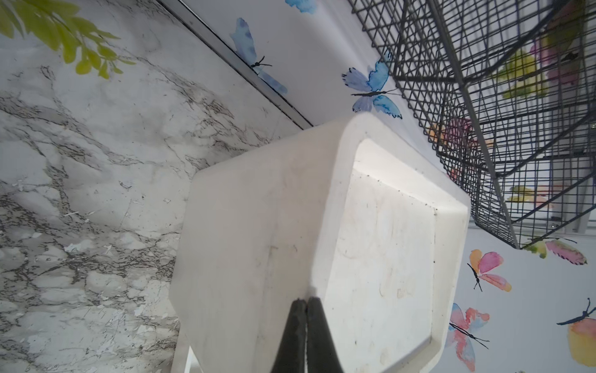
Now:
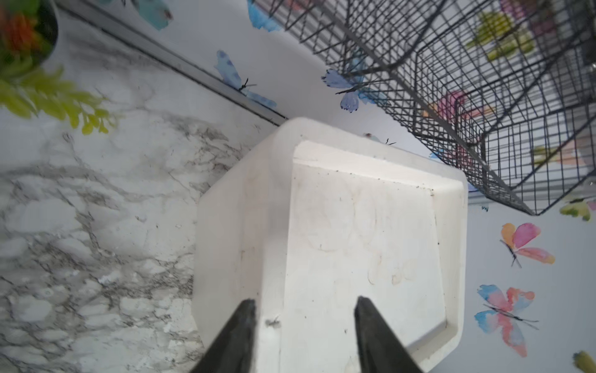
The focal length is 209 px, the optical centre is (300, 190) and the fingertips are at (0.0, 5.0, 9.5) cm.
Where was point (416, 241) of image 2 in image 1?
[421, 257]
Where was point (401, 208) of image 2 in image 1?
[412, 223]
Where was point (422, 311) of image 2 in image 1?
[415, 326]
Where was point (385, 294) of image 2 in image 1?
[391, 307]
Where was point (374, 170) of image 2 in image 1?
[402, 179]
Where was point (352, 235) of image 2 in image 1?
[372, 244]
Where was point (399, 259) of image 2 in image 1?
[405, 273]
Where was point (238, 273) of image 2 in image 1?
[264, 269]
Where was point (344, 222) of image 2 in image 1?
[368, 229]
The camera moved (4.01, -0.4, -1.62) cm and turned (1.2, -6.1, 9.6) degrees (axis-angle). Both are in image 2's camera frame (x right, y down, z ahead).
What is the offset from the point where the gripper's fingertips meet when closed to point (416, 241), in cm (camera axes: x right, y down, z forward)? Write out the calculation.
In image 1: (421, 257)
Lens distortion: small
With the camera's turn undone = (421, 257) rotated by (-1.2, 6.1, -9.6) degrees = (465, 242)
Shift in x = 465 - 416 = 49 px
Pixels from centre = 465 - 300 = 165 px
Depth = (focal length × move right - pixels from centre × move ahead) / shift = (209 × 4.01 - 165 × (-1.62)) / 49 = (838.09 - (-267.3)) / 49 = 1105.39 / 49 = 22.6 cm
Right of the camera ≈ 12.5 cm
Down from the camera ≈ 5.1 cm
Offset = (right, down, depth) - fingertips = (12.5, 5.1, 22.6) - (0.0, 5.0, 9.5) = (12.5, 0.1, 13.1) cm
Between the fingers? no
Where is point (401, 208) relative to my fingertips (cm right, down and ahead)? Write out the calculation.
In image 1: (412, 223)
Lens distortion: small
With the camera's turn undone = (412, 223) rotated by (-1.2, 6.1, -9.6) degrees = (448, 207)
Shift in x = 448 - 401 = 47 px
Pixels from centre = 448 - 300 = 148 px
Depth = (focal length × move right - pixels from centre × move ahead) / shift = (209 × 4.01 - 148 × (-1.62)) / 47 = (838.09 - (-239.76)) / 47 = 1077.85 / 47 = 22.9 cm
Right of the camera ≈ 11.1 cm
Down from the camera ≈ 1.8 cm
Offset = (right, down, depth) - fingertips = (11.1, 1.8, 22.9) - (0.0, 5.0, 9.5) = (11.1, -3.2, 13.4) cm
Between the fingers? no
